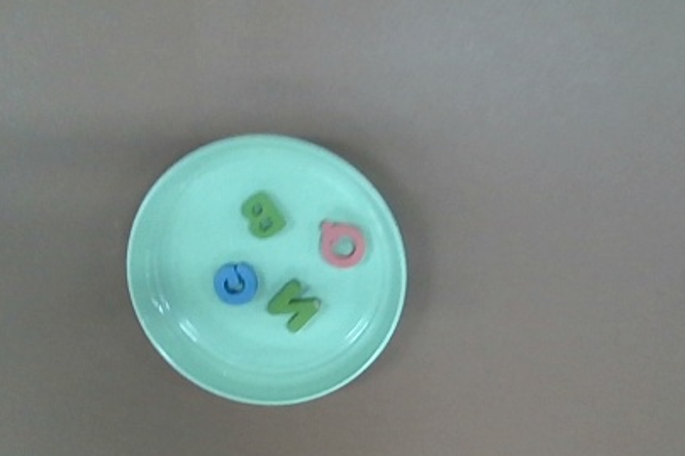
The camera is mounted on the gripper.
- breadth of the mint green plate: 19.8 cm.
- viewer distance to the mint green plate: 50.1 cm.
